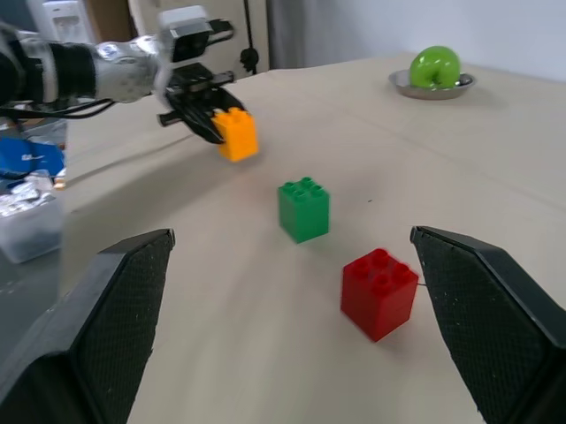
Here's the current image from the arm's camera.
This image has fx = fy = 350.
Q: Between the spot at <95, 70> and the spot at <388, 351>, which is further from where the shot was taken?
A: The spot at <95, 70>
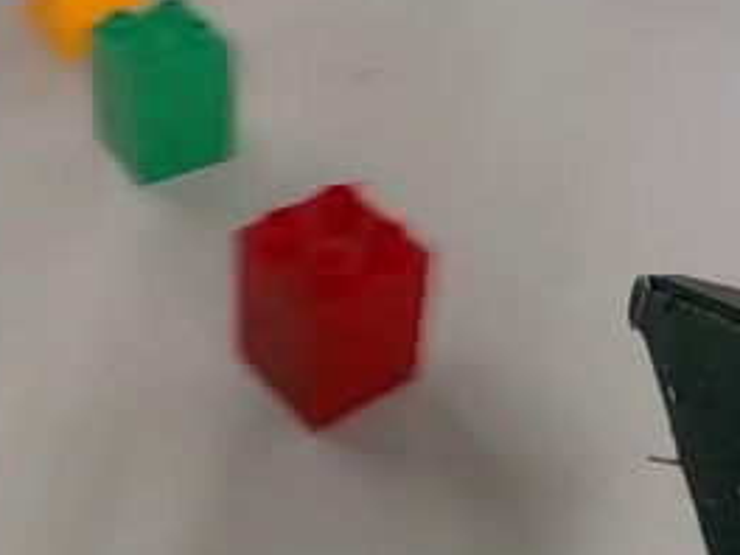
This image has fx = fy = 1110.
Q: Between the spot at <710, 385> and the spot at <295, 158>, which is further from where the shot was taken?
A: The spot at <295, 158>
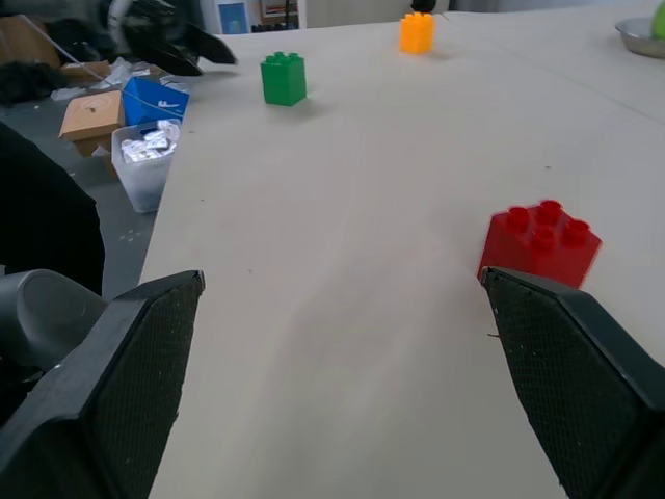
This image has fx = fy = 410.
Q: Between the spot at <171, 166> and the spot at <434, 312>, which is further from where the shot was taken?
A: The spot at <171, 166>
